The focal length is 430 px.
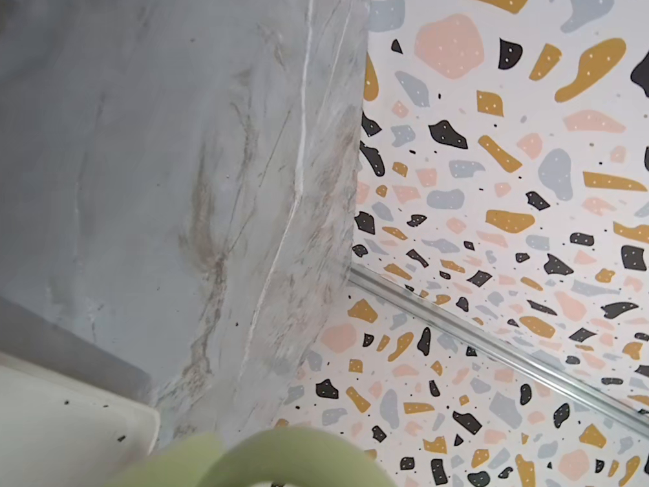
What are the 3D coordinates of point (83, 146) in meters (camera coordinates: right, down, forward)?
(-0.073, -0.027, 0.168)

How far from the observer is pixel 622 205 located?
38.6 cm

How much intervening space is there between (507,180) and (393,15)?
7.36 inches

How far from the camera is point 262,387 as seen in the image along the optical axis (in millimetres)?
537

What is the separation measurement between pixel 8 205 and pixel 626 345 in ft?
2.269

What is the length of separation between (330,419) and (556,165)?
55.3 centimetres

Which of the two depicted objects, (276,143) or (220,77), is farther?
(276,143)

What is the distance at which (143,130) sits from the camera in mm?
189

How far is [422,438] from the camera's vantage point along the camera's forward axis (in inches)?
29.06

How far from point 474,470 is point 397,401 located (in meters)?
0.187

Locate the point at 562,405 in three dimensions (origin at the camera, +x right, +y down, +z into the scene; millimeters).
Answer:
(460, 294, 740)

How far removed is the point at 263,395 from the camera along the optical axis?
55.5 centimetres

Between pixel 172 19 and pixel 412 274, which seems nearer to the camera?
pixel 172 19

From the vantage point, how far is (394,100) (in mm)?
458

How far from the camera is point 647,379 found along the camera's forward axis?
59.8 centimetres

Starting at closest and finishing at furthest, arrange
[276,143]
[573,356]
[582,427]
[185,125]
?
[185,125], [276,143], [573,356], [582,427]

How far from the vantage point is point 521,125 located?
15.31 inches

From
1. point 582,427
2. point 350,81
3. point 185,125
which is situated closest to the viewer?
point 185,125

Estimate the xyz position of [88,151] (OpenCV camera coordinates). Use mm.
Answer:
(-73, -26, 171)

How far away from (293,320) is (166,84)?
366 millimetres

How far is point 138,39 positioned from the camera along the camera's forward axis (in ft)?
0.559

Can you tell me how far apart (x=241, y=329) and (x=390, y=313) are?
1.590 ft
